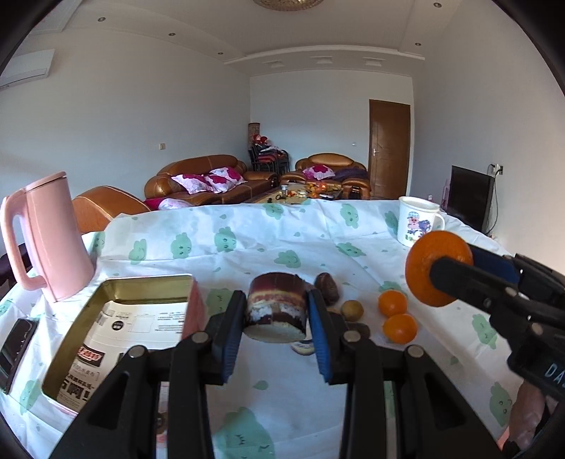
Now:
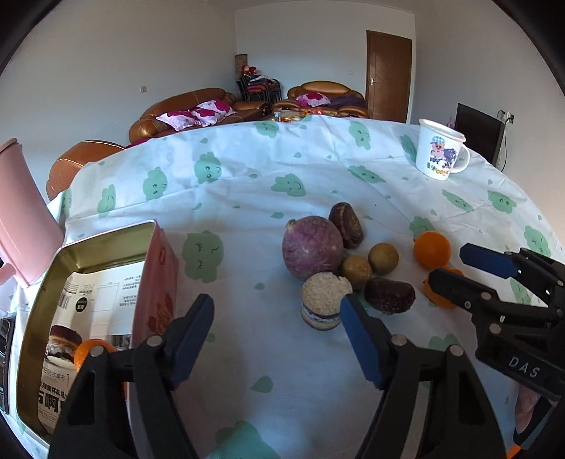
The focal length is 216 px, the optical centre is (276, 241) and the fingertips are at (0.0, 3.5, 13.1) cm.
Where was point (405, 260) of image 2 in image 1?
[370, 311]
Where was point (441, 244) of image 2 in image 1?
[400, 300]
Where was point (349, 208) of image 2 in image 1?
[328, 277]
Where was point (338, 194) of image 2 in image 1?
[325, 267]
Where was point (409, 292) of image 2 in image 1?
[367, 330]
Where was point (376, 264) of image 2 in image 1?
[345, 314]
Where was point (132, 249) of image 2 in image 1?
[168, 293]
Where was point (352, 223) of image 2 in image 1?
[329, 287]
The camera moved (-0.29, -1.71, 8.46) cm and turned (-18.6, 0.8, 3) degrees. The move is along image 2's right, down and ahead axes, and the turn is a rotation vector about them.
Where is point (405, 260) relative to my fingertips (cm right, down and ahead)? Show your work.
In image 1: (370, 311)
Lens distortion: too large to triangulate
Depth by eye ≈ 17.8 cm
Right of the camera ≈ 12.2 cm
Down from the camera ≈ 1.8 cm
From the fingertips = (right, down, depth) − fingertips = (12.2, 1.8, 17.8) − (0.0, 3.5, 13.1) = (12.2, -1.7, 4.7) cm
Between the fingers? no
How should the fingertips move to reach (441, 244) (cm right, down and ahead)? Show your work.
In image 1: (400, 300)
Lens distortion: too large to triangulate
Depth by eye ≈ 15.6 cm
Right of the camera ≈ 15.2 cm
Down from the camera ≈ 0.3 cm
From the fingertips = (right, down, depth) − fingertips = (15.2, 0.3, 15.6) − (0.0, 3.5, 13.1) = (15.2, -3.2, 2.5) cm
Between the fingers? no
